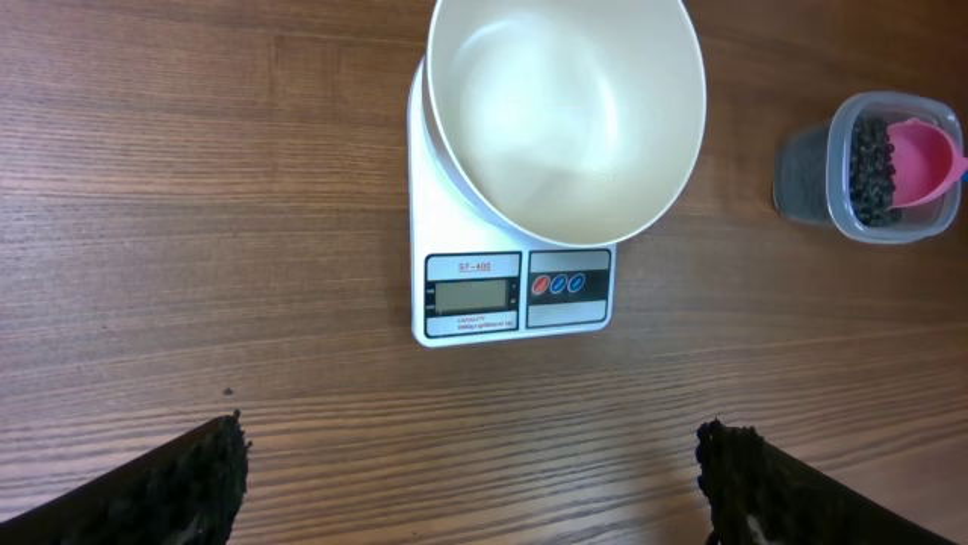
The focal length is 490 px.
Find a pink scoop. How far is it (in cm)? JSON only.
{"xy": [929, 161], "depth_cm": 42.4}
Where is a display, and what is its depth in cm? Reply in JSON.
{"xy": [481, 294], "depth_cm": 32.7}
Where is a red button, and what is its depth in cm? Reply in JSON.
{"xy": [542, 280], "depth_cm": 34.2}
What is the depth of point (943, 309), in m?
0.559
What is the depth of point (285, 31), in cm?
29.2
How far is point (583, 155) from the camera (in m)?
0.319
